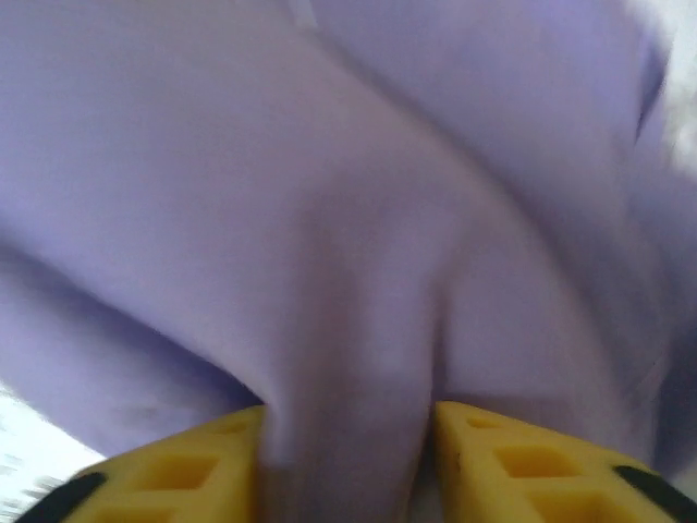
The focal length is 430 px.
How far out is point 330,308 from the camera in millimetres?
84

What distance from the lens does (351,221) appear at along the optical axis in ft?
0.298

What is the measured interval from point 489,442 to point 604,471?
17 mm

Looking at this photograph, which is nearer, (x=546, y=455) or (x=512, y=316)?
(x=546, y=455)

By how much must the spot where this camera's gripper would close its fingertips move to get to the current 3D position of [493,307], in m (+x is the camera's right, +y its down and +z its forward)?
(0.033, -0.024, 0.008)

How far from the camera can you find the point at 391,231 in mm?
95

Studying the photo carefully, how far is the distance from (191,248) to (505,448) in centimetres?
6.5

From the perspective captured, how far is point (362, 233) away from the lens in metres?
0.092

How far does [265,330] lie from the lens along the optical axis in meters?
0.076

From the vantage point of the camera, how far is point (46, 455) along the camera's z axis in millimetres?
174

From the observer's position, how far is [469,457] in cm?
6.9

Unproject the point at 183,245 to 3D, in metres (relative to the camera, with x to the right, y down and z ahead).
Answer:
(-0.031, -0.003, 0.077)

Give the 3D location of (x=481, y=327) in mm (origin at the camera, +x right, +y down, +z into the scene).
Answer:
(30, 15, 99)

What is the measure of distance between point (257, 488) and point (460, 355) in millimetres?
50

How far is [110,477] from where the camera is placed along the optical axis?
0.207 feet

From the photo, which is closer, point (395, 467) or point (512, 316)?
point (395, 467)

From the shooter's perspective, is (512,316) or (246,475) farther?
(512,316)

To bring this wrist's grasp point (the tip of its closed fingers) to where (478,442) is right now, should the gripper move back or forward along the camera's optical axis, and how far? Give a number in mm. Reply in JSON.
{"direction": "back", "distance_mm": 22}

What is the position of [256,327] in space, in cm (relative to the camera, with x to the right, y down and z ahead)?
(-1.7, 1.2, 7.6)

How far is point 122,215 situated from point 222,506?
5.2cm

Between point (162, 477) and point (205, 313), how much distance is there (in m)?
0.028

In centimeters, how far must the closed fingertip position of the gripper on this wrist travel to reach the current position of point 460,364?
2.6

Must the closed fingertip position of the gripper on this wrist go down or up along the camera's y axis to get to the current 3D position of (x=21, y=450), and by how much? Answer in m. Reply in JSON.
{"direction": "down", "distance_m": 0.042}

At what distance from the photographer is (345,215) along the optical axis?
0.296 feet
